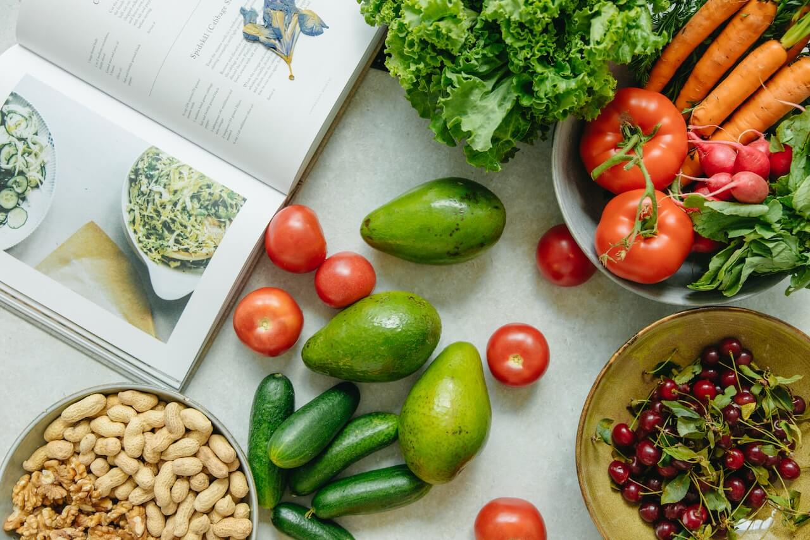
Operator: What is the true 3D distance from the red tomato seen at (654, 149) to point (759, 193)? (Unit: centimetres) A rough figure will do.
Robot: 9 cm
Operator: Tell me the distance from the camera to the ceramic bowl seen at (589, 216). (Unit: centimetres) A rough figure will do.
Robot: 85 cm
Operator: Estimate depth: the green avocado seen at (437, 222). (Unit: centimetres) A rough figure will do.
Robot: 84 cm
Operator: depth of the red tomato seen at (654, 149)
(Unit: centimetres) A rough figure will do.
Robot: 80 cm
